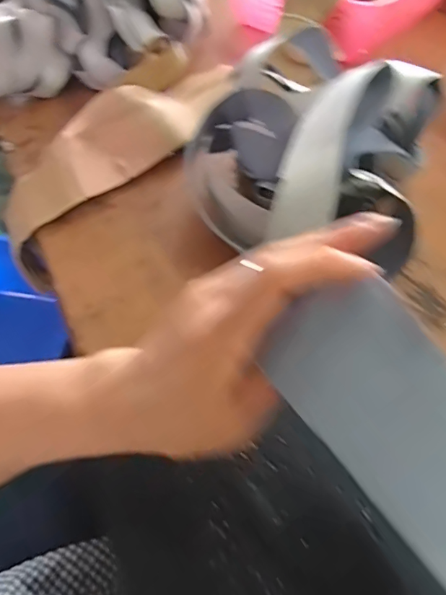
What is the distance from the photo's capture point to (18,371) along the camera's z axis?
302 millimetres

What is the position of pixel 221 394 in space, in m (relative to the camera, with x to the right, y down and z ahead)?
(-0.001, 0.042, 0.219)

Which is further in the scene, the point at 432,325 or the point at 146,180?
the point at 146,180

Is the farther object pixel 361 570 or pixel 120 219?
pixel 120 219

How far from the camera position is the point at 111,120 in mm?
560

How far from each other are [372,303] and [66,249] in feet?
1.320

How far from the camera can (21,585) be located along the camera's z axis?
16.34 inches

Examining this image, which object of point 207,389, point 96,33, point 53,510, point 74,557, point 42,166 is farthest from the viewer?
point 96,33

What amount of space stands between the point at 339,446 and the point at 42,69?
673 mm

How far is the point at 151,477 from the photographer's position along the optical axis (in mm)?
500

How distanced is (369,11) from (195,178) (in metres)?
0.387

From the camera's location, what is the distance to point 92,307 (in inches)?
19.36

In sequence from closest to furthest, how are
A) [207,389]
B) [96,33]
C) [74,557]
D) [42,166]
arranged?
[207,389] → [74,557] → [42,166] → [96,33]

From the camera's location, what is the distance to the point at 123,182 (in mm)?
583

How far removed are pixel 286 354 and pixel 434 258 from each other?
36.8 centimetres

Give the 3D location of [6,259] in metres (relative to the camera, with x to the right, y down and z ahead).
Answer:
(-0.580, -0.104, 1.218)

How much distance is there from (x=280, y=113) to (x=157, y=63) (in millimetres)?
265

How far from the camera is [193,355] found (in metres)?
0.218

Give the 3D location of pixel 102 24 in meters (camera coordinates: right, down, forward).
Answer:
(-0.186, -0.419, 0.649)

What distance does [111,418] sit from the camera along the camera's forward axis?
0.824 feet

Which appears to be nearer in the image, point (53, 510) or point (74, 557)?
point (74, 557)

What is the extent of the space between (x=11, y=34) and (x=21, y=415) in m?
0.584

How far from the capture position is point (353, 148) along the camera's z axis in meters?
0.454
